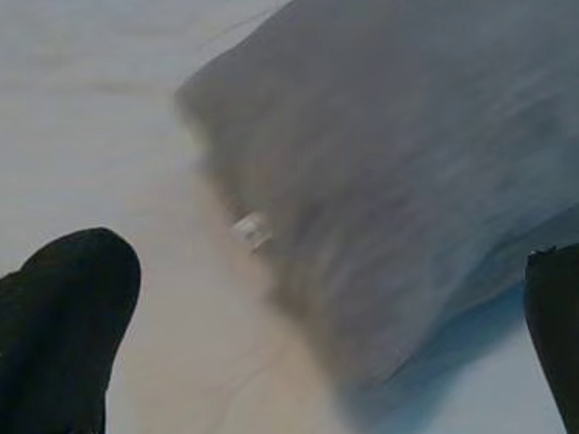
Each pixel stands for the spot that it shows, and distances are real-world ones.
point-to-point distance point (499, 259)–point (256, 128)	5.4 inches.
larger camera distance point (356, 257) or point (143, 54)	Point (143, 54).
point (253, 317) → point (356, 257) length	5.4 inches.
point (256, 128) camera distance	13.0 inches.
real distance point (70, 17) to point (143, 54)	7.2 inches.
